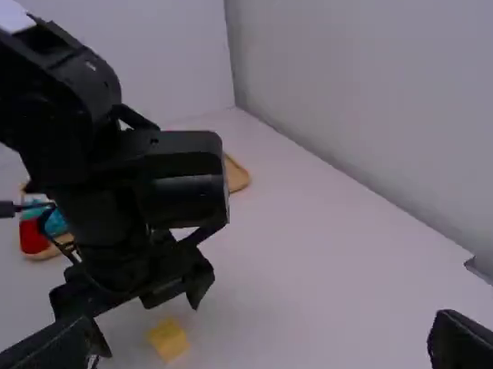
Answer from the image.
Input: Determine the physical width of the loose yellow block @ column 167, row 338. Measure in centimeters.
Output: The loose yellow block @ column 167, row 338: about 3.3 cm.
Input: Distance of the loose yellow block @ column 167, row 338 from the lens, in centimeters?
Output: Depth: 37.0 cm.
